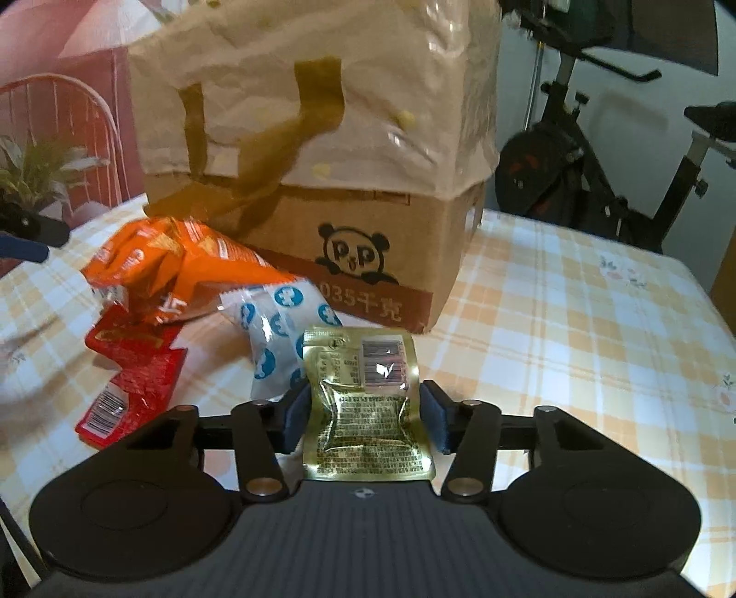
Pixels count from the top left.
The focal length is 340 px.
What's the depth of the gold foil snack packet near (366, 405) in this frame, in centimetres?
That's 12.1 centimetres.
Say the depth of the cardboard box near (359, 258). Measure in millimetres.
Close to 201 millimetres.
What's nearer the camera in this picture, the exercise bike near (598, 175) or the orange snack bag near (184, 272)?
The nearer one is the orange snack bag.
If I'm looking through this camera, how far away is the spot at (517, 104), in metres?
Estimated at 1.266 metres.
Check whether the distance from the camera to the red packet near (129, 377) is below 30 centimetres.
yes
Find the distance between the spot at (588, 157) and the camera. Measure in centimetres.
Looks like 90.2 centimetres.
